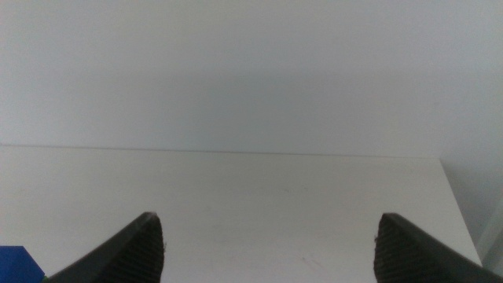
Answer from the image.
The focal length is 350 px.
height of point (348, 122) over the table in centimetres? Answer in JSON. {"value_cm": 6.9}
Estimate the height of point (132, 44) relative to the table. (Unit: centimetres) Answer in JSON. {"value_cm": 21.3}
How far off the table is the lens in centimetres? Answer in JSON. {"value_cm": 43.3}
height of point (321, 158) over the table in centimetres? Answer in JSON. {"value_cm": 0.0}
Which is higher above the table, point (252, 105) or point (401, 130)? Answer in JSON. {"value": "point (252, 105)"}
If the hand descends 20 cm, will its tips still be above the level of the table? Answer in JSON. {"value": true}
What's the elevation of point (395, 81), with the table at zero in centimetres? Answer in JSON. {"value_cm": 14.6}
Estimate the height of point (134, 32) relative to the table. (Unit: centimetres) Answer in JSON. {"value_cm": 23.2}
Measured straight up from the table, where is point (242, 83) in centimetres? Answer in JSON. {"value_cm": 14.4}
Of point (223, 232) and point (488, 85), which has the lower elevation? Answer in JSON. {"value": "point (223, 232)"}
